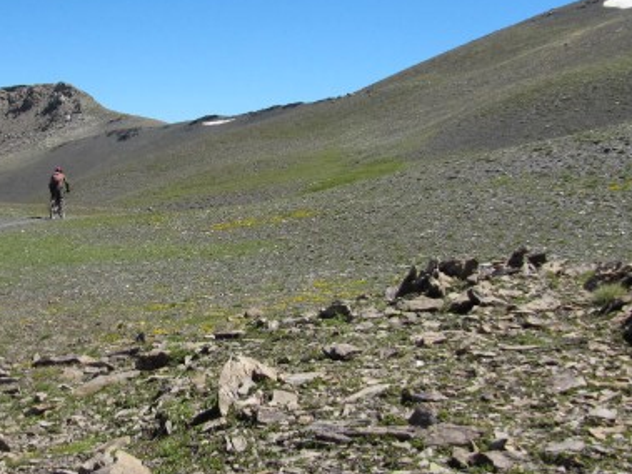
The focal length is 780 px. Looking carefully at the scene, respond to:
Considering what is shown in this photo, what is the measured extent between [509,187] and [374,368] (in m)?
30.5

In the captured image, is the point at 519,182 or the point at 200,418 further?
the point at 519,182

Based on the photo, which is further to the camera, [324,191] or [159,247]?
[324,191]

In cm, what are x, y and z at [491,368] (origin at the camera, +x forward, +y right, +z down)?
(1295, 265, 203)

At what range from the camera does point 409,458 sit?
976cm

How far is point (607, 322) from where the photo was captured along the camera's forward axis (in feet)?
48.2

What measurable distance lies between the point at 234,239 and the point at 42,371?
22.6 meters

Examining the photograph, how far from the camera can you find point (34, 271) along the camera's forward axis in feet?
100

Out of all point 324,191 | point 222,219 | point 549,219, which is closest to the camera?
point 549,219

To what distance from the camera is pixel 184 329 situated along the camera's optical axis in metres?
19.1

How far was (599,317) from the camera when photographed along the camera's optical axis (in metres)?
15.2

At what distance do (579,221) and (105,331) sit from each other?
20.2 metres

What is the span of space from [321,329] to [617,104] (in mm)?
57115

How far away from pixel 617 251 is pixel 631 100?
147ft

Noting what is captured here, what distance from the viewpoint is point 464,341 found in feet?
46.8

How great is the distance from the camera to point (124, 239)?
41233 mm

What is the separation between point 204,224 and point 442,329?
3196cm

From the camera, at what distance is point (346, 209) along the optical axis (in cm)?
4378

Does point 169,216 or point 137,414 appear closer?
point 137,414

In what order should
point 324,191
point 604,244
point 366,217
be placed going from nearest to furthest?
point 604,244 → point 366,217 → point 324,191

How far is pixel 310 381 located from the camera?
12925 mm

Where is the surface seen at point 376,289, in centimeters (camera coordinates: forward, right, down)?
(2236, 157, 145)

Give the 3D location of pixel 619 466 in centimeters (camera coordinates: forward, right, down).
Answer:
(948, 328, 253)
